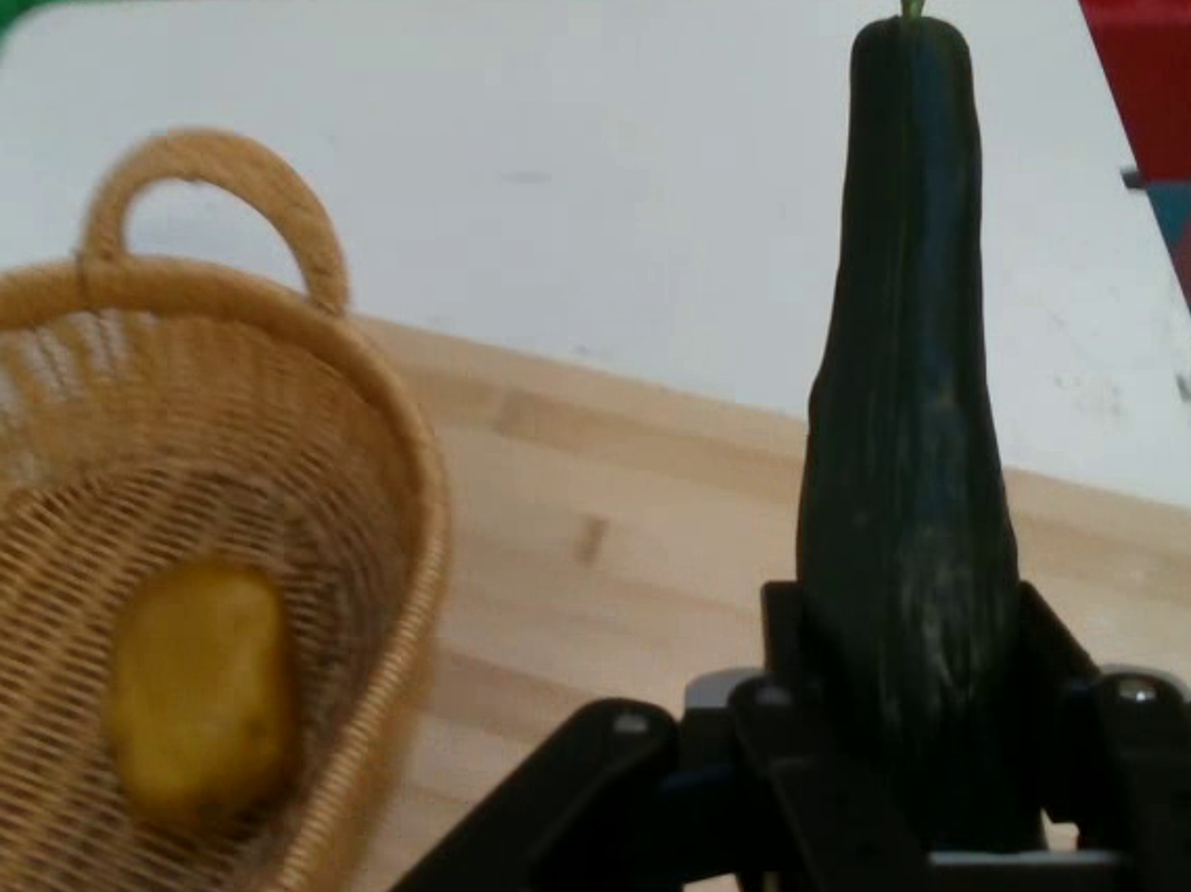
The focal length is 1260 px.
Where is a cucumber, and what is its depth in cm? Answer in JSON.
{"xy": [912, 456], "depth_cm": 16.7}
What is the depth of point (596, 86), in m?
0.675
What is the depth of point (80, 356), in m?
0.490
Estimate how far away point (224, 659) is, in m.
0.392
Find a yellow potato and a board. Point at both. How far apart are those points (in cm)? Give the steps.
Yellow potato: at (195, 700), depth ≈ 38.4 cm
Board: at (625, 562), depth ≈ 47.8 cm
Offset in the image plane ≈ 13.0 cm
Depth offset = 47.8 - 38.4 = 9.4 cm
Distance = √(offset in the image plane² + depth offset²) = √(13.0² + 9.4²) = 16.0 cm
